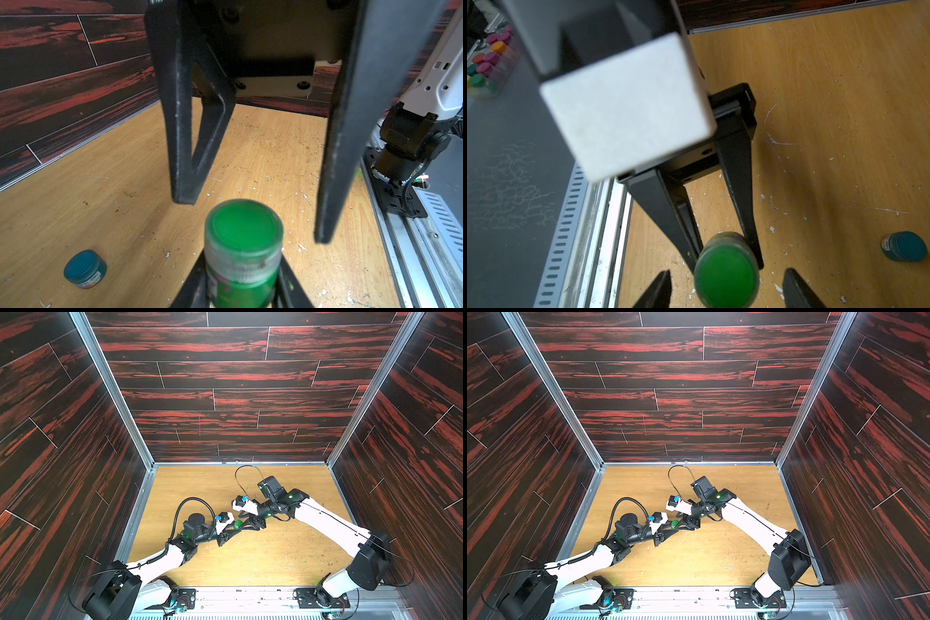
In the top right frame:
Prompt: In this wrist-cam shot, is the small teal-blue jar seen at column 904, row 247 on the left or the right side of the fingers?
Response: Right, judging by the image.

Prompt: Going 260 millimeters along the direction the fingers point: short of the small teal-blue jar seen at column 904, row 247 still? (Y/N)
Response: N

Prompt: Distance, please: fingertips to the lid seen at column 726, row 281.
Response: I estimate 0.003 meters.

